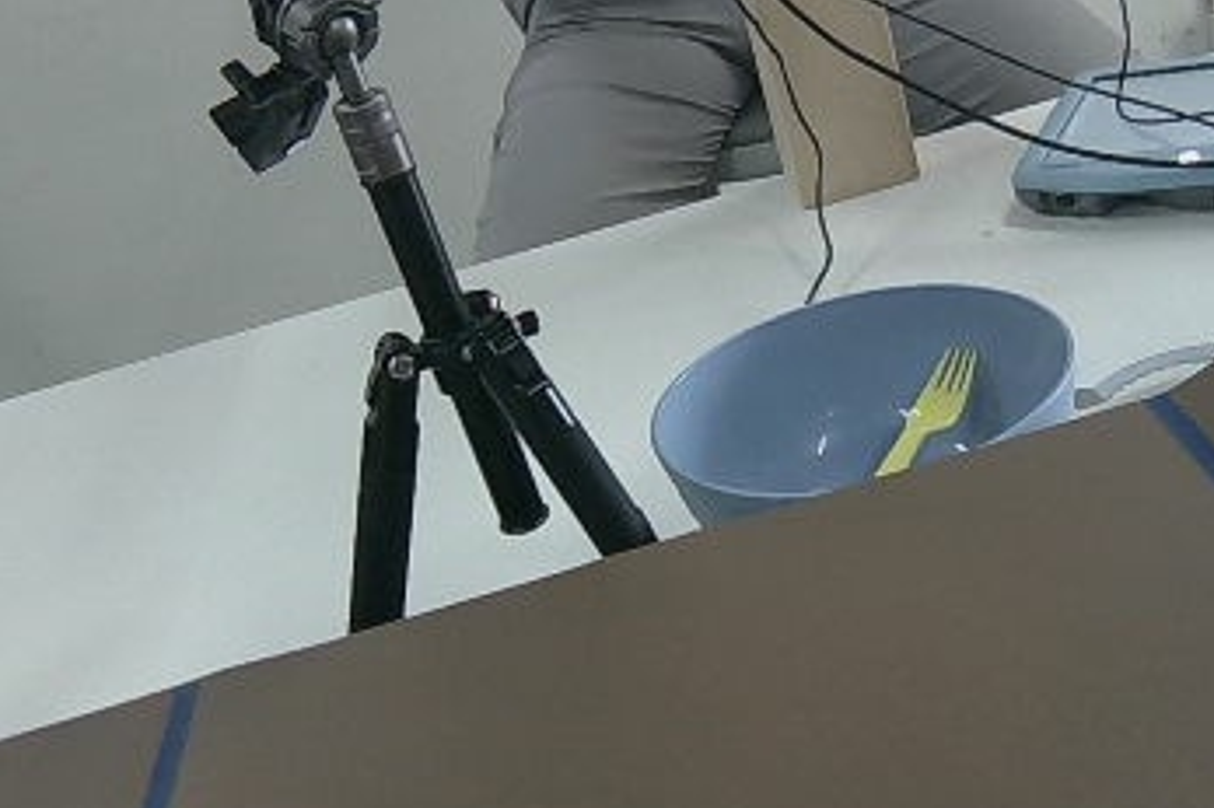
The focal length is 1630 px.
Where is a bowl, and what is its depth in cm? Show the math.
Pixel: (781, 417)
Endpoints: (657, 447), (1066, 325)
Size in the image = sqrt((1066 - 657)**2 + (447 - 325)**2) = 427 px
Actual size ~ 19.3 cm
Depth = focal length * actual size / size in the image = 1630 * 19.3 / 427 = 73.7 cm
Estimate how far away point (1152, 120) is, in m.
1.118
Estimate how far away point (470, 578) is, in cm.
78.3
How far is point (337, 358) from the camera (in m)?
1.164
